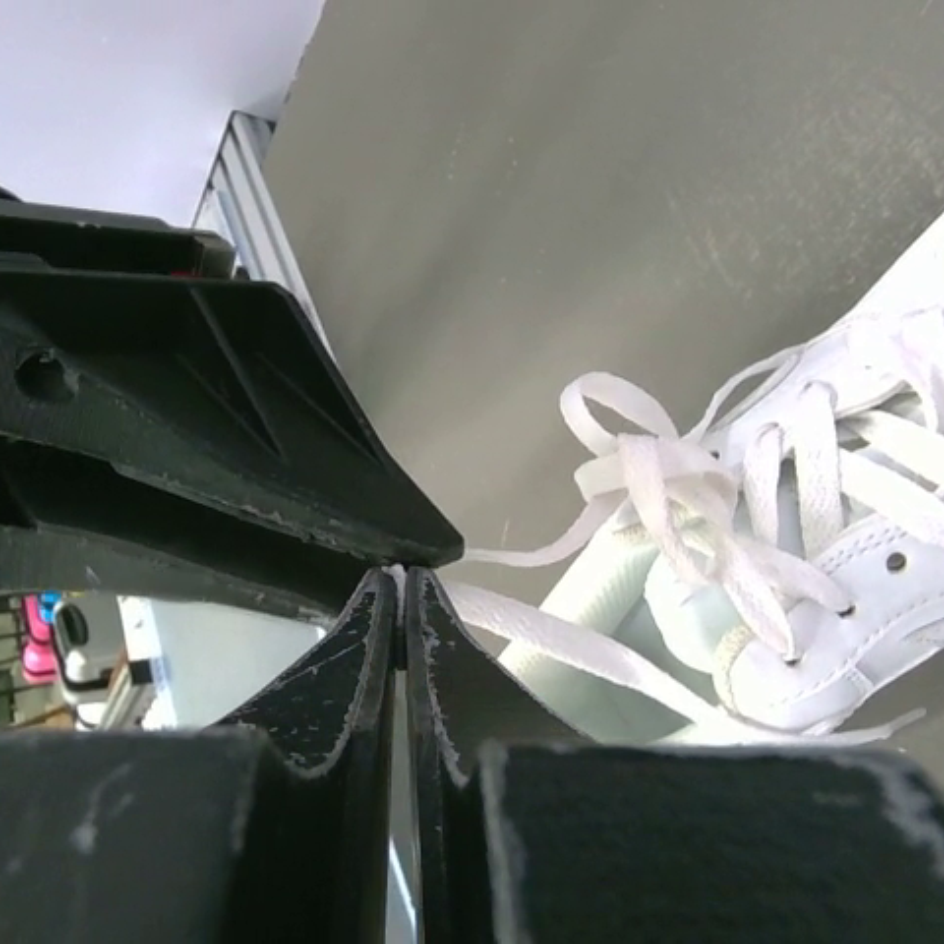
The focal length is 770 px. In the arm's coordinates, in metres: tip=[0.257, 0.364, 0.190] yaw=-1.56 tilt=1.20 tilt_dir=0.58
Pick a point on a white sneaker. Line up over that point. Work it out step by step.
White sneaker: at (809, 541)
Going straight down, the gripper lands at: (633, 566)
Error right in the picture ≈ 0.041 m
Error up in the picture ≈ 0.008 m
Picture right, in the arm's axes = (cos(yaw), sin(yaw)) = (cos(-1.56), sin(-1.56)) = (0.011, -1.000)
Picture up, in the arm's axes = (-sin(yaw), cos(yaw)) = (1.000, 0.011)
Move = error right × picture right + error up × picture up = 0.041 × (0.011, -1.000) + 0.008 × (1.000, 0.011) = (0.008, -0.041) m
New position = tip + move = (0.257, 0.364) + (0.008, -0.041) = (0.265, 0.323) m
Length of the move = √(0.008² + (-0.041)²) = 0.042 m
Lined up before the move (within 0.02 m)? 0.042 ≥ 0.02, so no
